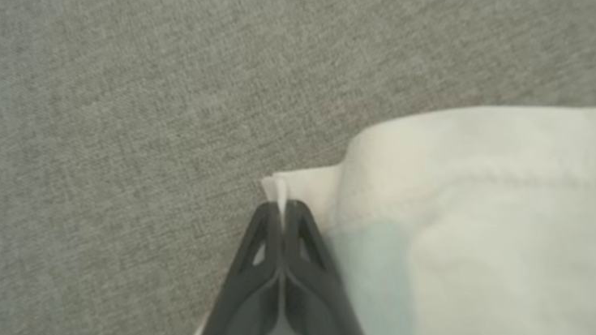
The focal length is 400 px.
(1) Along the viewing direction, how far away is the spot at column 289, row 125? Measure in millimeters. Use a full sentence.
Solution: The spot at column 289, row 125 lies at roughly 94 mm from the camera.
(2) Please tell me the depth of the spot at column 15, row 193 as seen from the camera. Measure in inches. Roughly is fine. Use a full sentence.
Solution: The distance between the lens and the spot at column 15, row 193 is 4 in.
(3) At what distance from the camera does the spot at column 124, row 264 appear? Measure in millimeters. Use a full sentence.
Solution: The spot at column 124, row 264 appears at a camera distance of 89 mm.
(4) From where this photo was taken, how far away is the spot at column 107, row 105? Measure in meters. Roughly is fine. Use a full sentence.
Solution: In camera coordinates, the spot at column 107, row 105 has a depth of 0.10 m.
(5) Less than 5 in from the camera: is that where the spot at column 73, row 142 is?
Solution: Yes
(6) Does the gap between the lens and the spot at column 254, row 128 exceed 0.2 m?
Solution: No
